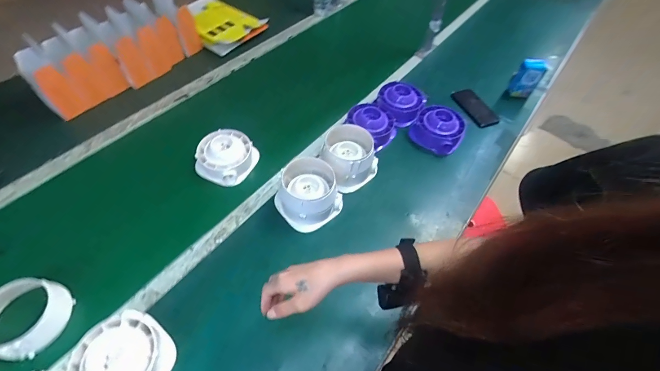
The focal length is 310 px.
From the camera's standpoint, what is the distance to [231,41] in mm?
1090

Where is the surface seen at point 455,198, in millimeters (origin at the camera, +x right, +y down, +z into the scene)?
(313, 32, 784)

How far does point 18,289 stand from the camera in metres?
0.560

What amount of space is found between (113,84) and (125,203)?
432 mm

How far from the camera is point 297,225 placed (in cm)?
71.5

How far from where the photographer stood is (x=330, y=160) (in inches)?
28.66

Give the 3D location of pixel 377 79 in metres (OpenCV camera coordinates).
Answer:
(0.231, -0.516, 1.539)

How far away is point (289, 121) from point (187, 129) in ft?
1.287

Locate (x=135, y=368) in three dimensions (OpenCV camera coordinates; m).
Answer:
(-0.317, 0.297, 0.513)

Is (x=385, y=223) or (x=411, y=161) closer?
(x=385, y=223)

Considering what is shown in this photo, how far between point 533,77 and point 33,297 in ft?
4.501

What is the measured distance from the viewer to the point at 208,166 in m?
0.759

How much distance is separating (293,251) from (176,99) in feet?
2.012

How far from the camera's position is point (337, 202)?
709 millimetres

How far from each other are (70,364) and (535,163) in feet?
7.930

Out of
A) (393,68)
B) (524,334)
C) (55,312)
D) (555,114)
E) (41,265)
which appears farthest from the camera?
(555,114)

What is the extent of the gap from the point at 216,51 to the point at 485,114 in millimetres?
908

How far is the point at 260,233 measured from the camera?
2.368 ft

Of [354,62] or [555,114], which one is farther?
[555,114]

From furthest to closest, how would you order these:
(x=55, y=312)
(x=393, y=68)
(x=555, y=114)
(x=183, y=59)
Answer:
(x=555, y=114) → (x=393, y=68) → (x=183, y=59) → (x=55, y=312)

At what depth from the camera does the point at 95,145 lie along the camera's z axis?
835 millimetres

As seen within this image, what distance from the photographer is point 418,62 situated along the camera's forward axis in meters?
1.155

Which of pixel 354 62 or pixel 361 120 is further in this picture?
pixel 354 62
